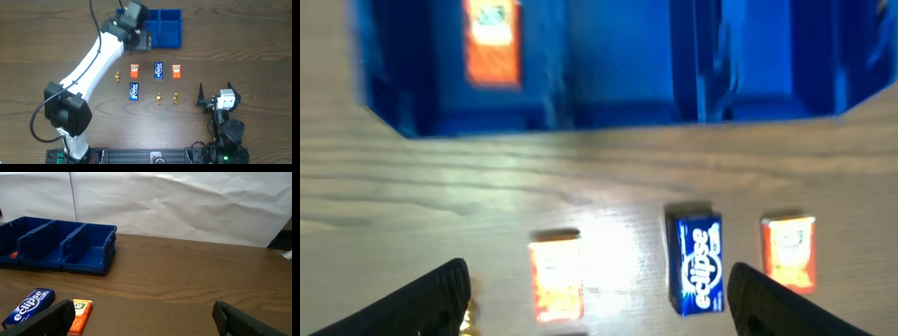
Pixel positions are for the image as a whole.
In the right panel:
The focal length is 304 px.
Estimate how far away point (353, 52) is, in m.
0.224
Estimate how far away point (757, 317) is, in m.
0.073
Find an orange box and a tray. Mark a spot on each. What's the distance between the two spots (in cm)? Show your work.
Orange box: at (556, 277), depth: about 24.1 cm
Tray: at (608, 103), depth: about 23.7 cm
Gap across the image: about 14.4 cm
Depth gap = 24.1 - 23.7 = 0.4 cm
Distance = sqrt(gap across the image^2 + depth gap^2) = sqrt(14.4^2 + 0.4^2) = 14.4 cm
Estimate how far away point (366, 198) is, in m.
0.230
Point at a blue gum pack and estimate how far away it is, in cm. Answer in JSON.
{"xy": [697, 264], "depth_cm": 22.9}
